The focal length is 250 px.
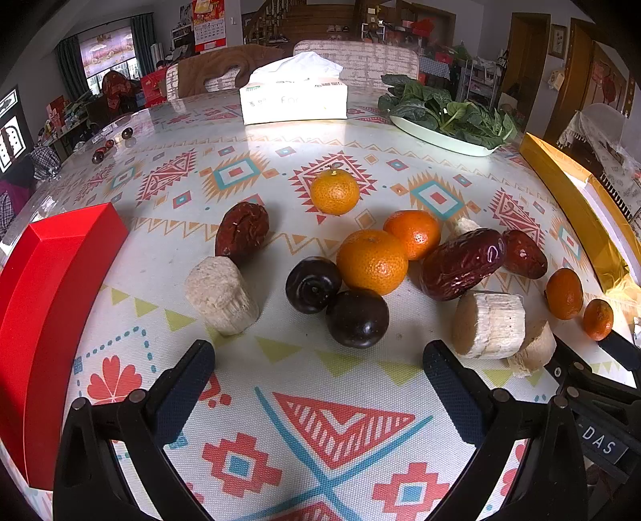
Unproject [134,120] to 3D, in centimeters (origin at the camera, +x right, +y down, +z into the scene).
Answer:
(-52.8, -42.9, 45.4)

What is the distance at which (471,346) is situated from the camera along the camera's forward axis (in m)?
0.09

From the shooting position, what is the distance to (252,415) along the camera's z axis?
0.316ft

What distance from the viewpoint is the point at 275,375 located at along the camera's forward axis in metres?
0.11

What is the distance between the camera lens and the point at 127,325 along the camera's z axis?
0.12 meters

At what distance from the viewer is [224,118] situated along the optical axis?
0.32m

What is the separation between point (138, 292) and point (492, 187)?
1.106 ft

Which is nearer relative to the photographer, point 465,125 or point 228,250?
point 228,250

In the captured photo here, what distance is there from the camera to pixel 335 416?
0.318 feet

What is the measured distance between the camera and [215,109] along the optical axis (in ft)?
1.20

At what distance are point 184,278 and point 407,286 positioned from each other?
0.14 metres

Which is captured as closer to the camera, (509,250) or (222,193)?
(509,250)

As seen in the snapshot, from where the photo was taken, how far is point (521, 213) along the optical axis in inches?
7.39

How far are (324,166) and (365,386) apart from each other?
187mm

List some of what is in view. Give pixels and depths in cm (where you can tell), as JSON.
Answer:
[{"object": "red box", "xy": [52, 308]}, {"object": "long glossy date", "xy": [462, 264], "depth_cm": 10.2}, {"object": "wrinkled red date", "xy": [241, 233], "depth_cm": 13.2}, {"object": "patterned tablecloth", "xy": [344, 432], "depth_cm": 9.2}, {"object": "large orange", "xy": [371, 261], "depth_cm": 11.2}]

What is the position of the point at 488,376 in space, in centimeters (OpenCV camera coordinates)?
(9.2, 5.8, 10.2)

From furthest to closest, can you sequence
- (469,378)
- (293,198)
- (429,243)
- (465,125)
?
1. (465,125)
2. (293,198)
3. (429,243)
4. (469,378)

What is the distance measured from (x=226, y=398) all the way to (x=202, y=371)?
19mm
